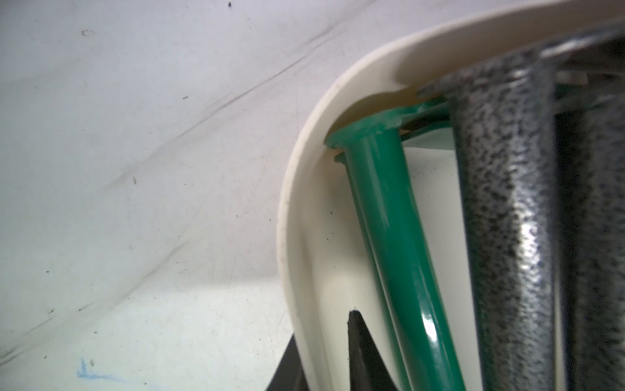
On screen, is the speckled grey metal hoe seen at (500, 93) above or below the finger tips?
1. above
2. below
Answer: 1
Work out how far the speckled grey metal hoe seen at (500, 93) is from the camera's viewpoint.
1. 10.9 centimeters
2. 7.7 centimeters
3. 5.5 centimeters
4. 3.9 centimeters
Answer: 3
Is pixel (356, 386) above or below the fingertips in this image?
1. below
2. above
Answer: 1
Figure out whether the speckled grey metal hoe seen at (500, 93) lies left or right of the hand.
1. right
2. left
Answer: 1
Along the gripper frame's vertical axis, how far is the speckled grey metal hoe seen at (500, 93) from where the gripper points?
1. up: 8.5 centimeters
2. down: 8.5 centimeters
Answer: 1
